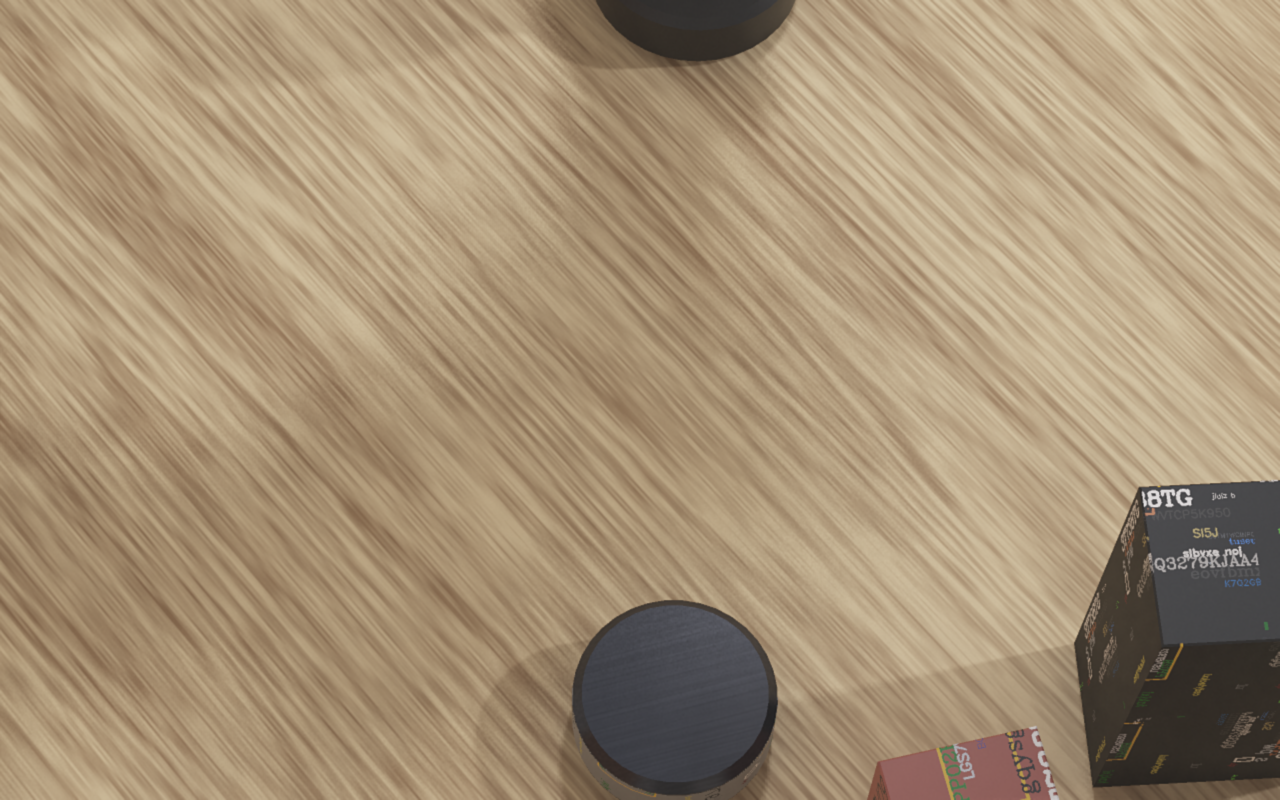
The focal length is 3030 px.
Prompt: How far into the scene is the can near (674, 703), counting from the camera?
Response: 124 cm

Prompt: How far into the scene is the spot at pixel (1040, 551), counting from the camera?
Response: 131 cm

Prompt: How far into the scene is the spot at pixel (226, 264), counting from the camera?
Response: 137 cm

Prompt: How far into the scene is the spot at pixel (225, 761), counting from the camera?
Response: 127 cm

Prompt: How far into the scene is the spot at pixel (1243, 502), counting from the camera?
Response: 114 cm

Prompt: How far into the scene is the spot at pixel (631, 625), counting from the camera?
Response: 126 cm

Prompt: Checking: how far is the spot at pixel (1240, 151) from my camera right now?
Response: 140 cm

